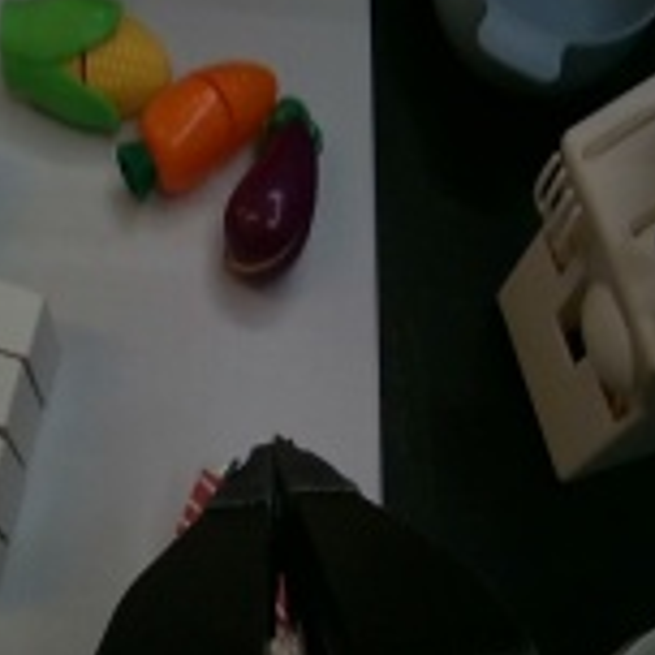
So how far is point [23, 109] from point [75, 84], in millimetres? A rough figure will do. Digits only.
40
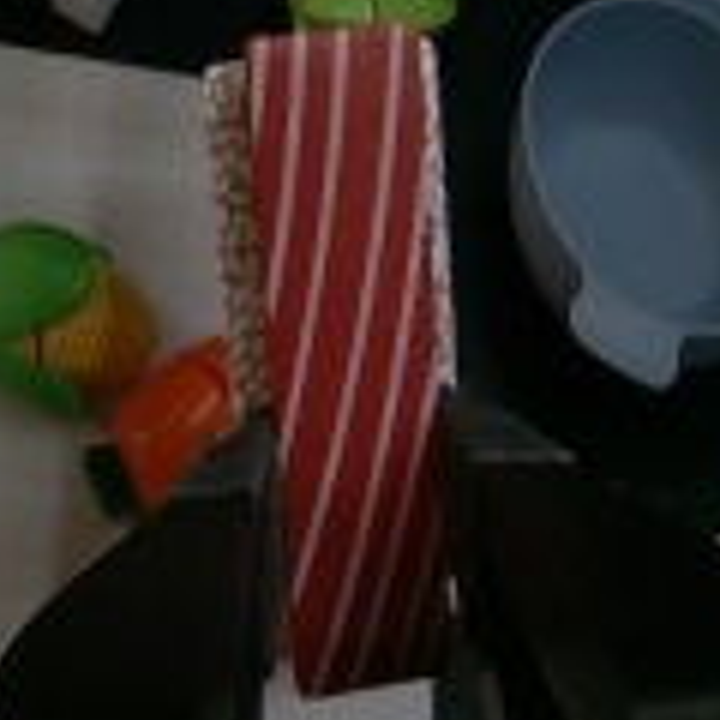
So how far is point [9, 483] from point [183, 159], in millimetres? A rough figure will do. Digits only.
126
